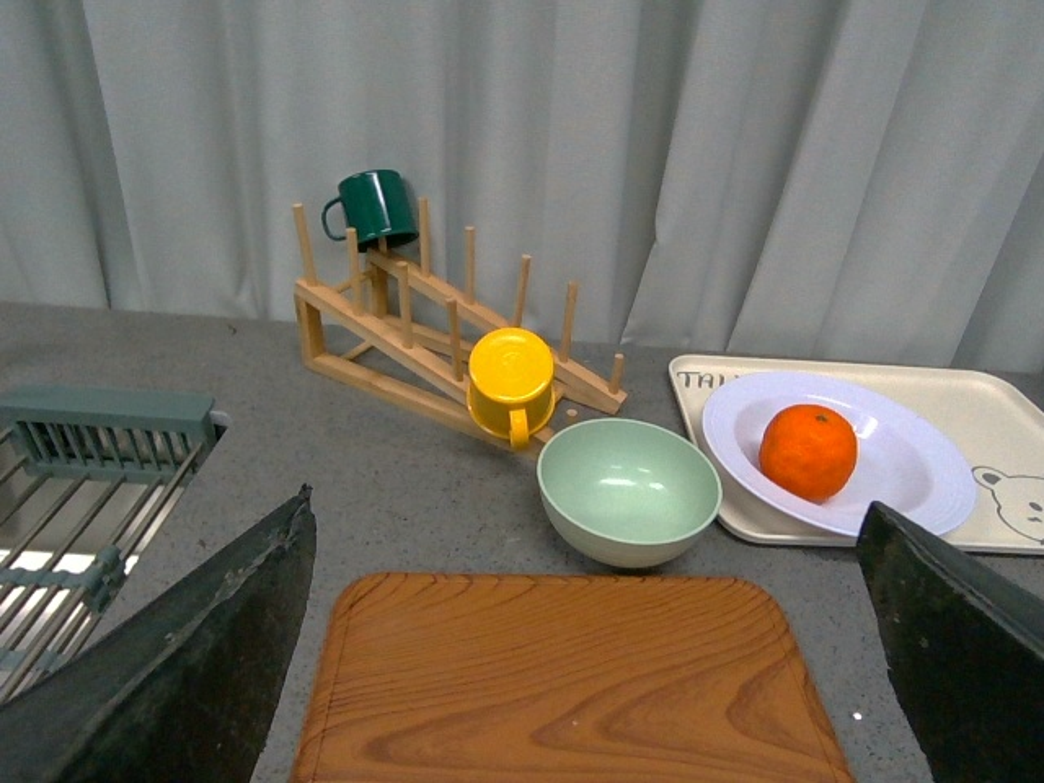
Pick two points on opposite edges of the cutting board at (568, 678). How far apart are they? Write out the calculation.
Real size ≈ 30.2 cm
Endpoints: (317, 678), (809, 678)
Size in the image = 809 - 317 = 492 px
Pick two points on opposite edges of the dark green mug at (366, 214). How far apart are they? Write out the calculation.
Real size ≈ 7.1 cm
Endpoints: (356, 173), (373, 243)
Size in the image = sqrt((373 - 356)^2 + (243 - 173)^2) = 72 px
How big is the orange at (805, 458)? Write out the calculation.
Real size ≈ 7.4 cm
Endpoints: (790, 489), (830, 409)
Size in the image = sqrt((830 - 790)^2 + (489 - 409)^2) = 89 px
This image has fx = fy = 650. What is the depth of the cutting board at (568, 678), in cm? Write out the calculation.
Distance = focal length * real size / size in the image = 650 * 30.2 / 492 = 39.9 cm
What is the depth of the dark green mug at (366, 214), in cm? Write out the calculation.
Distance = focal length * real size / size in the image = 650 * 7.1 / 72 = 64.1 cm
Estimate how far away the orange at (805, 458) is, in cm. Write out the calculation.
Distance = focal length * real size / size in the image = 650 * 7.4 / 89 = 54.0 cm
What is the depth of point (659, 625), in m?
0.43
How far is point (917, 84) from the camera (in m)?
0.61
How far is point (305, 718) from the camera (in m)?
0.36
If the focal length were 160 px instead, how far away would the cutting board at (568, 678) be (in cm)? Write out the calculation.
Distance = focal length * real size / size in the image = 160 * 30.2 / 492 = 9.8 cm
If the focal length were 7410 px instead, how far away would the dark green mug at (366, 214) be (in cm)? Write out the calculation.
Distance = focal length * real size / size in the image = 7410 * 7.1 / 72 = 730.7 cm
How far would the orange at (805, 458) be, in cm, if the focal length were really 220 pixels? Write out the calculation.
Distance = focal length * real size / size in the image = 220 * 7.4 / 89 = 18.3 cm
